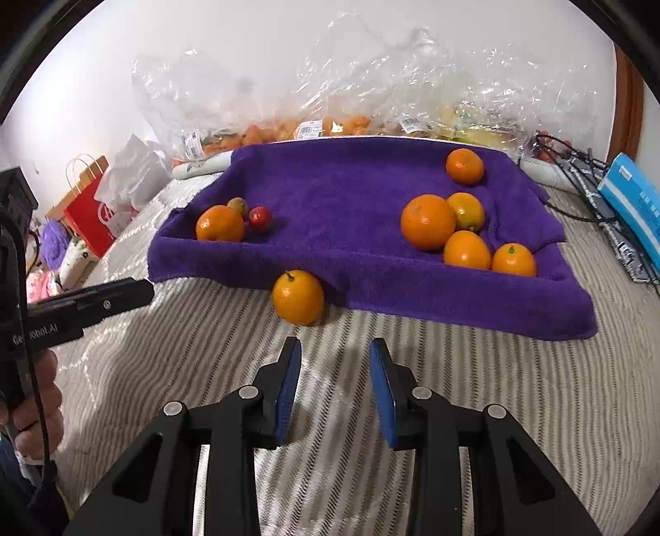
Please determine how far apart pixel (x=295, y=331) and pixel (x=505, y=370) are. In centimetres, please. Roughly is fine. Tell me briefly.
The estimated distance from pixel (x=505, y=370) to pixel (x=295, y=331) is 13 centimetres.
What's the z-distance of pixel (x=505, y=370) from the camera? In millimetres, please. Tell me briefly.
From where the picture was taken, pixel (x=505, y=370) is about 117 millimetres away.
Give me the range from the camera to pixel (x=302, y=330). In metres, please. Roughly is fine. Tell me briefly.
In camera coordinates, pixel (x=302, y=330) has a depth of 0.16 metres.
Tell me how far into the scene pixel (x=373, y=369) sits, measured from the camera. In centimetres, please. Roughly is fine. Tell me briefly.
Pixel (x=373, y=369) sits 11 centimetres from the camera.
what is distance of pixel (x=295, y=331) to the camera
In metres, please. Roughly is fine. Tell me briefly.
The z-distance from the camera to pixel (x=295, y=331) is 0.16 metres.
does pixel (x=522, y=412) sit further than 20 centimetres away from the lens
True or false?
false
